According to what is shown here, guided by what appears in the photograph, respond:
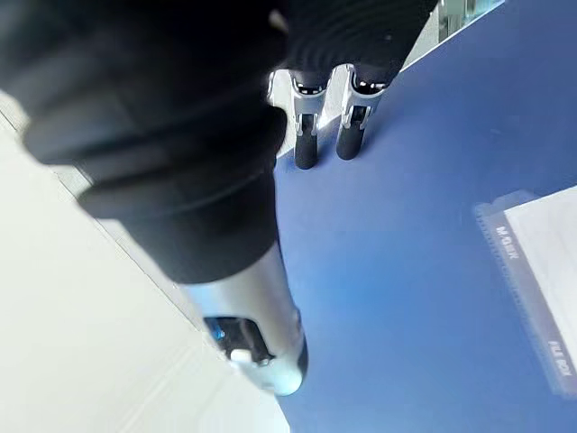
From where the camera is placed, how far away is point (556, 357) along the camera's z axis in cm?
8.8

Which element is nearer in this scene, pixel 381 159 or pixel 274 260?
pixel 274 260

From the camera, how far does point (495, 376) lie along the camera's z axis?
10.3 cm

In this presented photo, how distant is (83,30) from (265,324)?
0.058m

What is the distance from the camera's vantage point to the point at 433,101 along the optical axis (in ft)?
0.366

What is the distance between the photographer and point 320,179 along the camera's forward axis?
168 millimetres

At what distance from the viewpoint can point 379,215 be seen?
138 mm

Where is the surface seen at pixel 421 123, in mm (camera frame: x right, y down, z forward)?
(60, -45, 117)

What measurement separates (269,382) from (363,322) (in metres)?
0.083

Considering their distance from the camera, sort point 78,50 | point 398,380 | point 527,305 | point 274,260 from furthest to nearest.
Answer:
point 398,380 → point 527,305 → point 274,260 → point 78,50

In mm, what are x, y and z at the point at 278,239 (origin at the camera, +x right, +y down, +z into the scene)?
(-1, 3, 61)

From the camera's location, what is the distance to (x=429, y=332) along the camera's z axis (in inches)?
4.68

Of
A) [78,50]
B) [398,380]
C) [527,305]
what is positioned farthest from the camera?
[398,380]

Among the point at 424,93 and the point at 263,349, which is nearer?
the point at 263,349

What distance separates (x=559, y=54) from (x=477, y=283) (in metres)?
0.117

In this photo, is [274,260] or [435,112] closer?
[274,260]

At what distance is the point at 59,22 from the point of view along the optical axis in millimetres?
32

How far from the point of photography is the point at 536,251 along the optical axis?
0.100 meters

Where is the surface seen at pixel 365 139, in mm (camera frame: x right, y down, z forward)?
(47, -49, 151)

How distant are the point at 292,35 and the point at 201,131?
0.141ft

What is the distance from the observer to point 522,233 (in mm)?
105

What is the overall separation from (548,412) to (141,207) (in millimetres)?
145

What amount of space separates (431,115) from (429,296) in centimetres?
7.7
